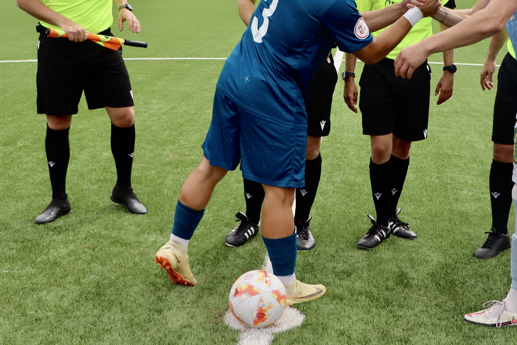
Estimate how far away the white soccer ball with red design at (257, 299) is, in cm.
292.4
